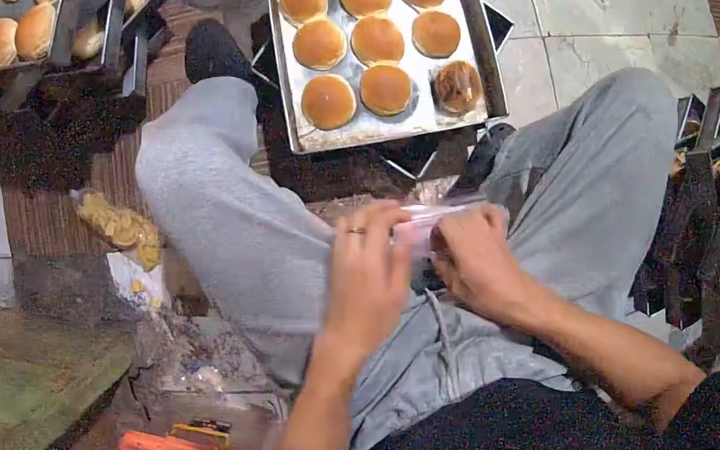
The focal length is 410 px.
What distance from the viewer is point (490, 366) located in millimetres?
419

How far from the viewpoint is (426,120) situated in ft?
2.54

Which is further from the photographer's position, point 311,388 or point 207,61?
point 207,61

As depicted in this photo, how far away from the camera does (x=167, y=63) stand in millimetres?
819

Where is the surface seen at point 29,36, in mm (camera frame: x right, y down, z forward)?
(-561, -293, 472)

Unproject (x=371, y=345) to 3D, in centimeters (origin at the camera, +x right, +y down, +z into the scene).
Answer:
(1.1, 11.9, 39.4)

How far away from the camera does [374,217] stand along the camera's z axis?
413 mm

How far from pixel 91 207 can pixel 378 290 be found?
0.80 m

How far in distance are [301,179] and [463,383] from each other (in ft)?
1.87

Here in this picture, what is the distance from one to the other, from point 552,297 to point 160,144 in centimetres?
44.5

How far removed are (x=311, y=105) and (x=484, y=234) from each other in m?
0.45

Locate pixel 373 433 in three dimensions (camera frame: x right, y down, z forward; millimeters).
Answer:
(17, 241, 430)

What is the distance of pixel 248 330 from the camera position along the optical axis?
437 millimetres

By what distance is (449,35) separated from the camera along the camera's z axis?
744 millimetres

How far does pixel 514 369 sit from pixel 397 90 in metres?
0.56

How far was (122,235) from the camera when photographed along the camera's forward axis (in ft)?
2.87

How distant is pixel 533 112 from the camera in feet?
2.95

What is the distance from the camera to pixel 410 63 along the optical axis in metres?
0.76

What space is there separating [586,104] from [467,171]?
0.40 metres
